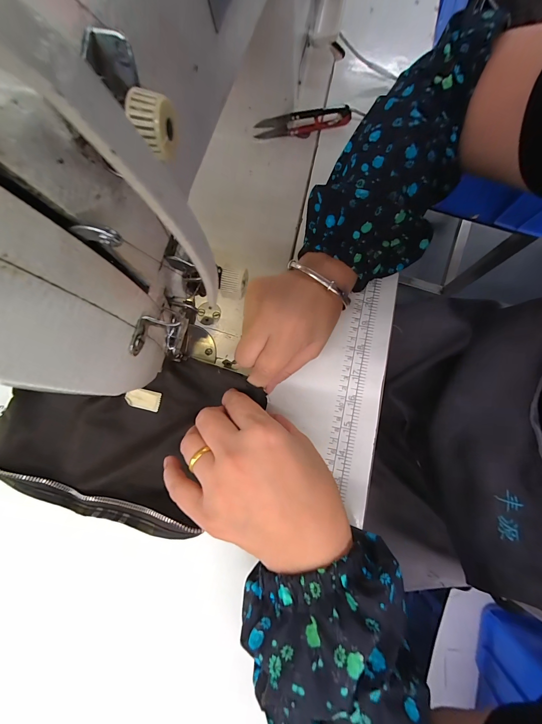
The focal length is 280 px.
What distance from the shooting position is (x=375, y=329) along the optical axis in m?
0.288

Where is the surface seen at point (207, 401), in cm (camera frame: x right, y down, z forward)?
(-6.0, 3.7, 26.6)

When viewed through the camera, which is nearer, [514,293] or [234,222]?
[234,222]

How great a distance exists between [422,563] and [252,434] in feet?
1.170

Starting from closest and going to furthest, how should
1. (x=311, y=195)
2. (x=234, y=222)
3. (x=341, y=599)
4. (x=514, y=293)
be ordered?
(x=341, y=599), (x=311, y=195), (x=234, y=222), (x=514, y=293)

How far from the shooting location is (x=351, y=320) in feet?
0.932

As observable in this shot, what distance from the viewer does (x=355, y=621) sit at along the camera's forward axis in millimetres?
149

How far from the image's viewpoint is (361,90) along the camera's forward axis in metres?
0.343

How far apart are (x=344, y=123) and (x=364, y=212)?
17.2cm

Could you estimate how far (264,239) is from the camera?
30.3 cm

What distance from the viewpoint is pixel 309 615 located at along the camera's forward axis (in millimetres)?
157

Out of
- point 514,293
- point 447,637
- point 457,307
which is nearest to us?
point 457,307

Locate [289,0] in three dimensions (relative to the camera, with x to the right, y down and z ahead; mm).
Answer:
(14, -272, 212)

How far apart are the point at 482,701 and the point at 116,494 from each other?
73.6cm

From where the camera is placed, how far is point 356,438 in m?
0.264

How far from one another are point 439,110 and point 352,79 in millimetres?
168

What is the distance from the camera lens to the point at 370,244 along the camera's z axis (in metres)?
0.241

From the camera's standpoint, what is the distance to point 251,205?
1.013ft

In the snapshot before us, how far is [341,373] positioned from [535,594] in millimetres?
208

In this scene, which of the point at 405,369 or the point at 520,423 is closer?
the point at 520,423

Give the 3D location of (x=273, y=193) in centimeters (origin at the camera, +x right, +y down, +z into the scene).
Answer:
(0.3, -19.3, 32.1)

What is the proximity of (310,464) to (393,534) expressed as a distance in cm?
29.3

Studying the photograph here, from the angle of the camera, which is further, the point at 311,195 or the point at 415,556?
the point at 415,556
